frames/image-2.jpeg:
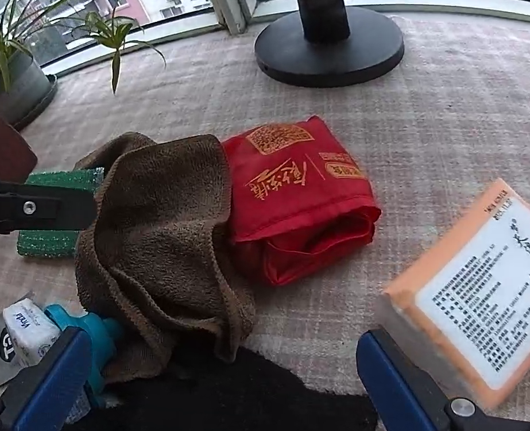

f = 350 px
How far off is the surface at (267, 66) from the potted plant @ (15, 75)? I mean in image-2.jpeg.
~396 millimetres.
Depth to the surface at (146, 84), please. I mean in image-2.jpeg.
~428 millimetres.
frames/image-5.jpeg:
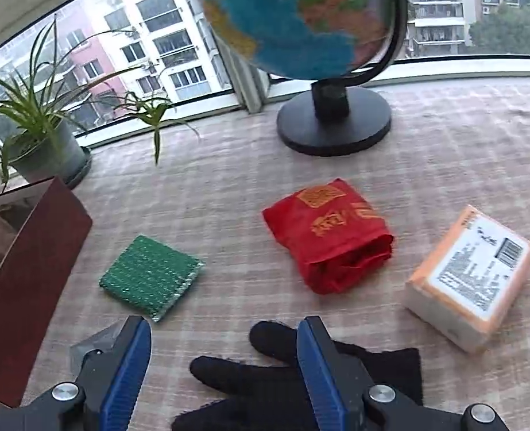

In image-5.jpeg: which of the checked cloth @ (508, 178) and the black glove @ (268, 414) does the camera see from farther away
The checked cloth.
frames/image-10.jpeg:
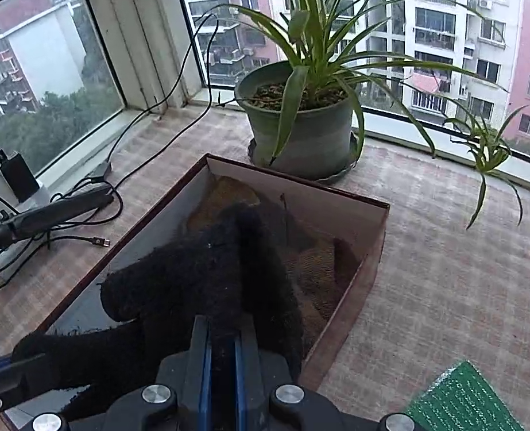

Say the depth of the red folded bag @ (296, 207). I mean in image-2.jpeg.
~205 millimetres.
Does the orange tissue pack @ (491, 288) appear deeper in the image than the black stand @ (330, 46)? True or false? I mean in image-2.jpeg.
False.
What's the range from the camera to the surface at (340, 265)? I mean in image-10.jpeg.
~312 millimetres.
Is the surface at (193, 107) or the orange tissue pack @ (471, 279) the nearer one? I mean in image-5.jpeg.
The orange tissue pack @ (471, 279).
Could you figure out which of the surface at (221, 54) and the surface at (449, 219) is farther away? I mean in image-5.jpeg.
The surface at (221, 54).
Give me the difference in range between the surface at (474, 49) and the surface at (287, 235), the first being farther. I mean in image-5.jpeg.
~177 millimetres.
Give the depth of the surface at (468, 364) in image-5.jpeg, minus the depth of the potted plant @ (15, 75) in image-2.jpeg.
-179 millimetres.
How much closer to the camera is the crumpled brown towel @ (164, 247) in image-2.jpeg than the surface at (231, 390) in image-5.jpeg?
78 millimetres.
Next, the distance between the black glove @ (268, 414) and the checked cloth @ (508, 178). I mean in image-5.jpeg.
~374 millimetres.
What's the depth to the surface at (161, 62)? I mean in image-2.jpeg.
~451 millimetres.
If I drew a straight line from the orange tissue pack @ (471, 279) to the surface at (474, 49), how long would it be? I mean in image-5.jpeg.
~506 millimetres.
